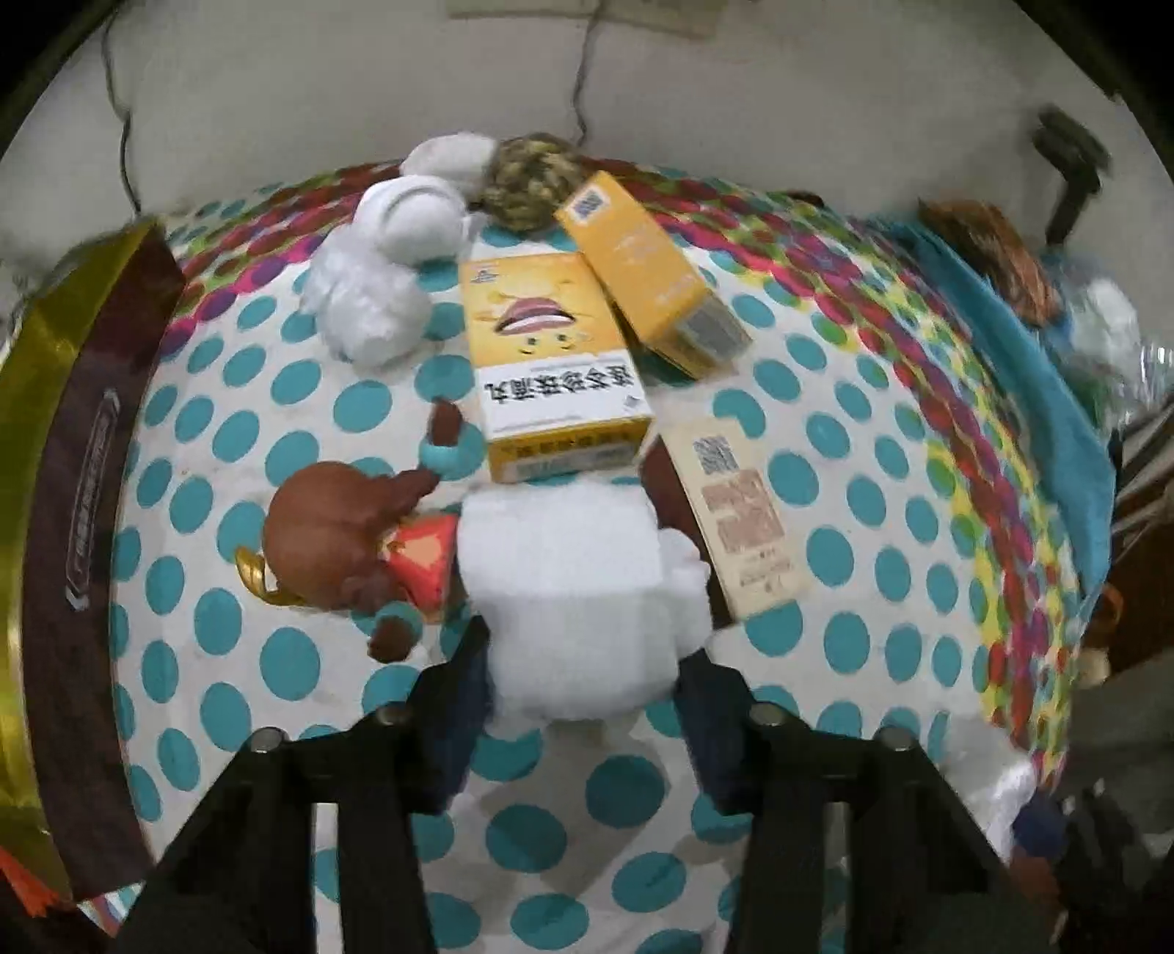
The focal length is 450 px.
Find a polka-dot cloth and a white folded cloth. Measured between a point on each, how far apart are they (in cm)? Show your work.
Polka-dot cloth: pixel (293, 381), depth ≈ 15.7 cm
White folded cloth: pixel (572, 588), depth ≈ 9.8 cm
Offset across the image ≈ 13.9 cm
Depth offset = 15.7 − 9.8 = 5.9 cm
Straight-line distance = √(offset across the image² + depth offset²) = √(13.9² + 5.9²) = 15.1 cm
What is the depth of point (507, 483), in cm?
15.0
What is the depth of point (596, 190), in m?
0.15
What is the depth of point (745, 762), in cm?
6.7
